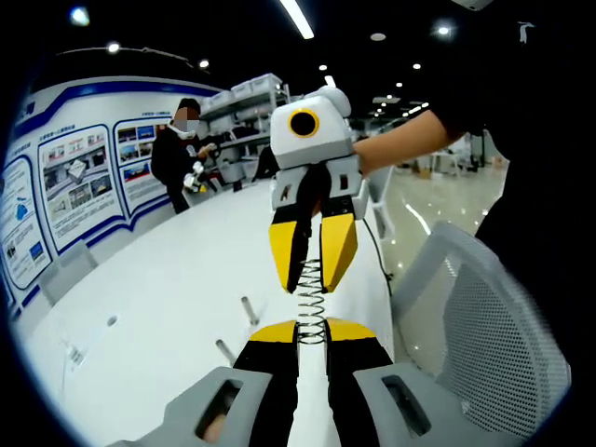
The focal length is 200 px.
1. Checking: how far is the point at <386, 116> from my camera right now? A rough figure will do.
16 ft.
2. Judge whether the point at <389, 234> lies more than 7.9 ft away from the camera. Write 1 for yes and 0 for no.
0
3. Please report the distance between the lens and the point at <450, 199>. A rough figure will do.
9 ft.
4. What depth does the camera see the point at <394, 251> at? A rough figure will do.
6 ft.
